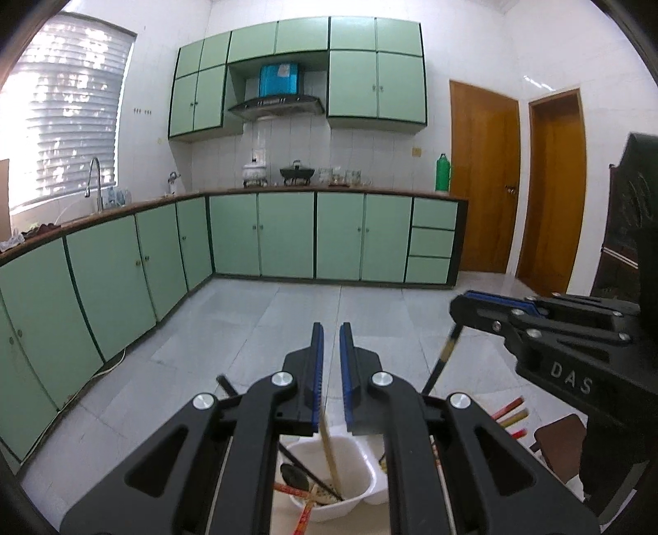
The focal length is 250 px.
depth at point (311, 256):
2.02 m
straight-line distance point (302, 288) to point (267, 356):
0.86 m
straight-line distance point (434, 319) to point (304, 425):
1.69 m
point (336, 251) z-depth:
1.99 m
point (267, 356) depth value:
1.23 m
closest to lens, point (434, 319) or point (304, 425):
Point (304, 425)
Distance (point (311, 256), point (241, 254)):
0.62 m
